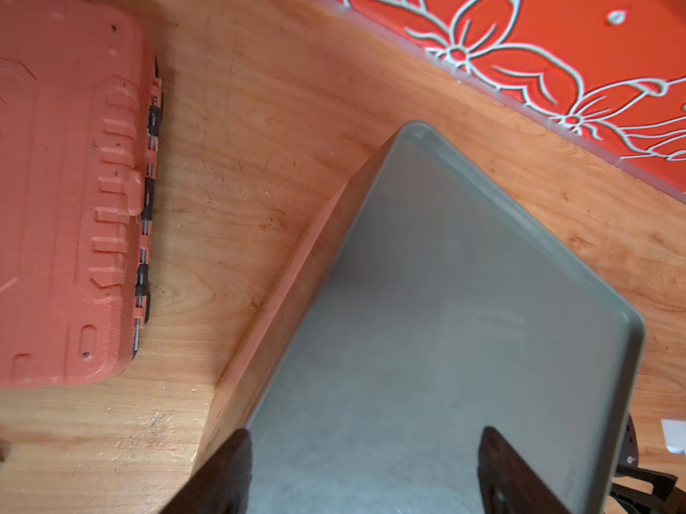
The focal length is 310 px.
horizontal and vertical TCP correction for the red case at (40,95): Left: 8.9 inches and up: 3.6 inches.
approach-axis distance from the jaw tips to the red case at (40,95): 7.2 inches.
